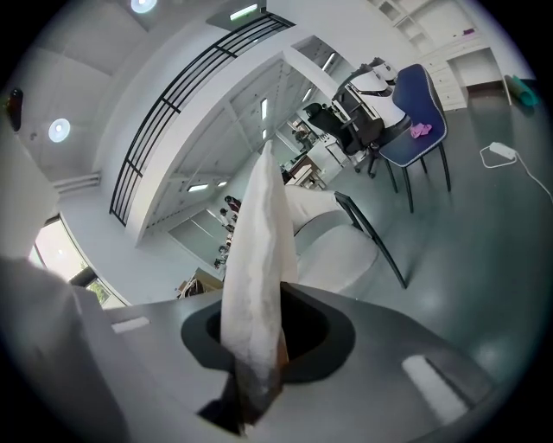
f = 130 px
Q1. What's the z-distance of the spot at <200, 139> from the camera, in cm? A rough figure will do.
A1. 245 centimetres

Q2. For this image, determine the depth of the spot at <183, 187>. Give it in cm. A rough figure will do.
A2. 338 centimetres

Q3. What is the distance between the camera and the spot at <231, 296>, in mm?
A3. 74 millimetres

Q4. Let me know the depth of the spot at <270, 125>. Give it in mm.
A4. 4761 millimetres

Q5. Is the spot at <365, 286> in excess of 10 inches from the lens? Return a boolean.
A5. True

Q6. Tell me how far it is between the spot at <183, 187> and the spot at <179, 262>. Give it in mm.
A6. 2200 millimetres

